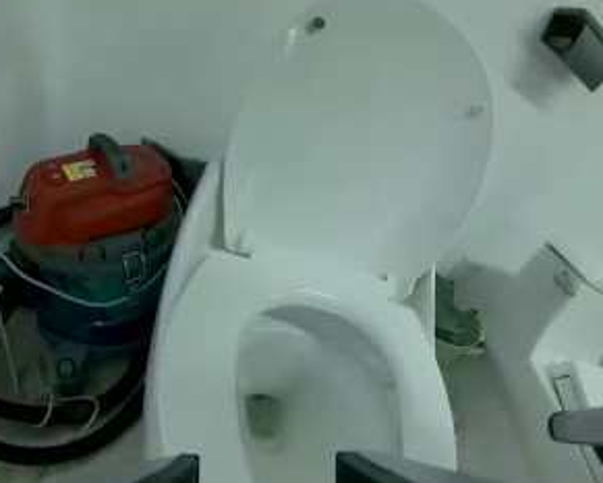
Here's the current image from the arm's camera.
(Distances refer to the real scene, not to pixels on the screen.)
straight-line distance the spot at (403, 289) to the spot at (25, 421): 75 cm
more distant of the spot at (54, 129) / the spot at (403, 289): The spot at (54, 129)
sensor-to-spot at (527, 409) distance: 60 cm
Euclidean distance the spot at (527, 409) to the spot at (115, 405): 97 cm
